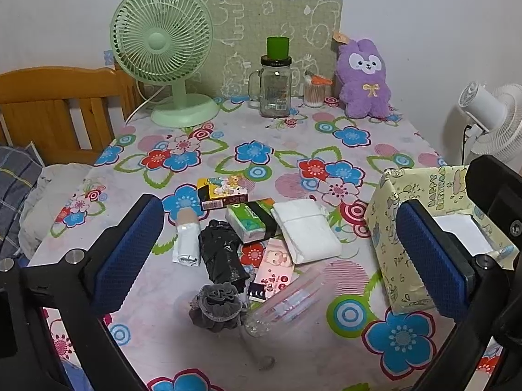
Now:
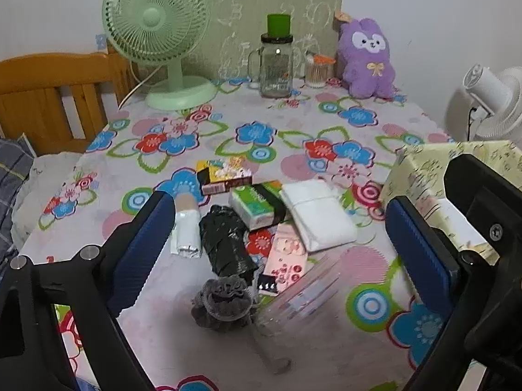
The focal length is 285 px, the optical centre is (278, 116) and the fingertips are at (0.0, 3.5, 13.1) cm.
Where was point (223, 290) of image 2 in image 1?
[217, 295]
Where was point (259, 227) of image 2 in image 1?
[252, 240]
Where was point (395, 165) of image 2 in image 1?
[378, 187]
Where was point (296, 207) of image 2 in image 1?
[285, 224]
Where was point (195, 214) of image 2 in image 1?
[194, 227]
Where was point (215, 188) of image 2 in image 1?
[214, 204]
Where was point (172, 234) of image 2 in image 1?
[174, 245]
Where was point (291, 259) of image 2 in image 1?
[279, 270]
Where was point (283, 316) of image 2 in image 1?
[268, 320]
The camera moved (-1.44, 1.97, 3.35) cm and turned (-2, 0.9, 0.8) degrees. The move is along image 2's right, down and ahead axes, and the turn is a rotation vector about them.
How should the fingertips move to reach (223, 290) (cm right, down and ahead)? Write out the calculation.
Match in image 1: (217, 295)
Lens distortion: too large to triangulate
Estimated depth ≈ 19.2 cm
Right of the camera ≈ -4.3 cm
Down from the camera ≈ 13.8 cm
From the fingertips = (right, down, depth) - fingertips = (-4.3, 13.8, 19.2) - (0.0, 3.5, 13.1) = (-4.3, 10.3, 6.1) cm
Between the fingers? no
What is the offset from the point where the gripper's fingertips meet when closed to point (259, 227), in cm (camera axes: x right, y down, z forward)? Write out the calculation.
Match in image 1: (252, 240)
Lens distortion: small
Corrected for the turn = (252, 240) rotated by (2, -0.9, -0.8) degrees = (250, 229)
Disparity in x = 250 - 259 = -9 px, too small to triangulate
Estimated depth ≈ 29.8 cm
Right of the camera ≈ -2.2 cm
Down from the camera ≈ 12.3 cm
From the fingertips = (right, down, depth) - fingertips = (-2.2, 12.3, 29.8) - (0.0, 3.5, 13.1) = (-2.2, 8.8, 16.7) cm
Between the fingers? no
